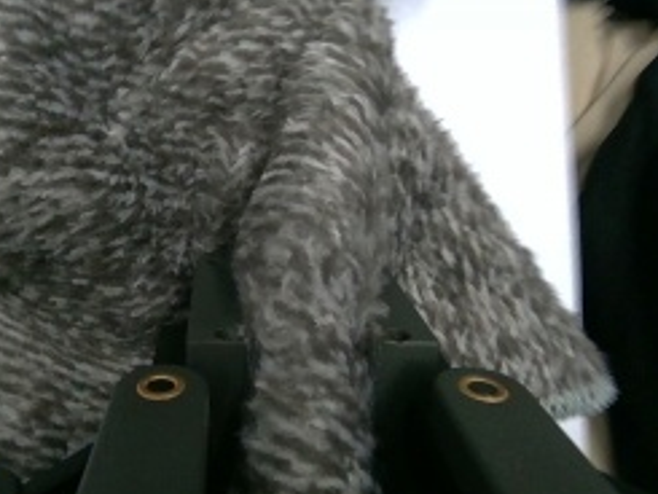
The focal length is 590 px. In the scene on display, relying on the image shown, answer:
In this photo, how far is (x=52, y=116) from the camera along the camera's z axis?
8.8 cm

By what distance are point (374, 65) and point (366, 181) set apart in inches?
0.77

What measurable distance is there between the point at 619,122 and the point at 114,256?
26.1cm

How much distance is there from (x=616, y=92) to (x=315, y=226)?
275 mm

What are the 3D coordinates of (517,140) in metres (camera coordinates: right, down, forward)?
(0.050, -0.029, 0.168)

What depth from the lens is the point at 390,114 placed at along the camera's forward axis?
95 millimetres

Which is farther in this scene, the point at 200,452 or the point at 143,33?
the point at 143,33

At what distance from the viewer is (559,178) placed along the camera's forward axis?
168mm

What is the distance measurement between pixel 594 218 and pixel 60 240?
8.91 inches

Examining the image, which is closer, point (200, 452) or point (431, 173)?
point (200, 452)

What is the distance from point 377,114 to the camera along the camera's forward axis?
0.09 m

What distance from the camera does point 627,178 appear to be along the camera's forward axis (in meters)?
0.26

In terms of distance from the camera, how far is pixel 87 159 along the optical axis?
3.53 inches

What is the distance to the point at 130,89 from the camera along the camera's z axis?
0.09 metres

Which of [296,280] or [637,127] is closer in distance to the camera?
[296,280]

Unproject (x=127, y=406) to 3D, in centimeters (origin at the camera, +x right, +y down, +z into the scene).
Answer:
(-2.3, 1.9, 6.5)

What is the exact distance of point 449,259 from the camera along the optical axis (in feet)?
0.32

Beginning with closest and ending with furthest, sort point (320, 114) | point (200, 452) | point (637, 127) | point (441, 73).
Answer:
point (200, 452)
point (320, 114)
point (441, 73)
point (637, 127)

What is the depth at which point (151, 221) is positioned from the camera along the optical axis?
94 mm

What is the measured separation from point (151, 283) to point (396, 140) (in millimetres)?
46

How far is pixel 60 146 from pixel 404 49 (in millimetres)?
108

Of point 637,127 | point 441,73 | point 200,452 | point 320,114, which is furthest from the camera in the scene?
point 637,127

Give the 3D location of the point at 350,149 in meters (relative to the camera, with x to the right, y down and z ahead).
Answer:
(0.003, -0.014, 0.087)
